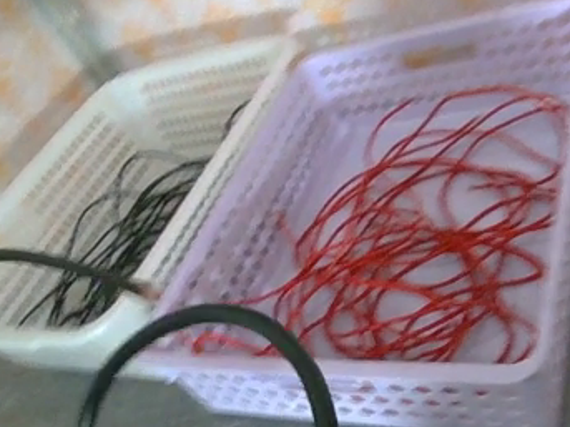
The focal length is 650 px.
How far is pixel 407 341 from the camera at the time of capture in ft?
1.355

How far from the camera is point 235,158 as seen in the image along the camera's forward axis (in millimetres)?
499

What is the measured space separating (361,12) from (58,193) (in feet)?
1.126

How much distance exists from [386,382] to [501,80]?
319mm

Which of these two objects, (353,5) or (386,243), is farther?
(353,5)

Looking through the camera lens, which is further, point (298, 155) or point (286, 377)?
point (298, 155)

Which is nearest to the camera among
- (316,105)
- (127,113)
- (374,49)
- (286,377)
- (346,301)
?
(286,377)

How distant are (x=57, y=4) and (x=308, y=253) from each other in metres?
0.499

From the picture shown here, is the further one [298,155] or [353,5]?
[353,5]

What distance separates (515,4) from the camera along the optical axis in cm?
54.3

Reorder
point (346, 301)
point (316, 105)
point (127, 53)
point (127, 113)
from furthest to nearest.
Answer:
point (127, 53)
point (127, 113)
point (316, 105)
point (346, 301)

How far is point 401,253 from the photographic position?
0.472m

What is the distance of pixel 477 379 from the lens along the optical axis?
0.916 feet

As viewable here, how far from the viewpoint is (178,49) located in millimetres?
800

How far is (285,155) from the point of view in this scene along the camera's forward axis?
0.561m

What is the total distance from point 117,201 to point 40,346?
0.977 feet

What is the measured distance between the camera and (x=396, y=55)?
0.565m

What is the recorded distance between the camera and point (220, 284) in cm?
47.6

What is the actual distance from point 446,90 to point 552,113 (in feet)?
0.315

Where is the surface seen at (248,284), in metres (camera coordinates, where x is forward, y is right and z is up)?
(0.502, -0.028, -0.056)

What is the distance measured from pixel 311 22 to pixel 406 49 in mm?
143

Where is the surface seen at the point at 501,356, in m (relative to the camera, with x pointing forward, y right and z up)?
(0.371, 0.128, -0.085)

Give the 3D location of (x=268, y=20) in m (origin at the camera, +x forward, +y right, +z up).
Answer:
(0.698, -0.016, 0.199)
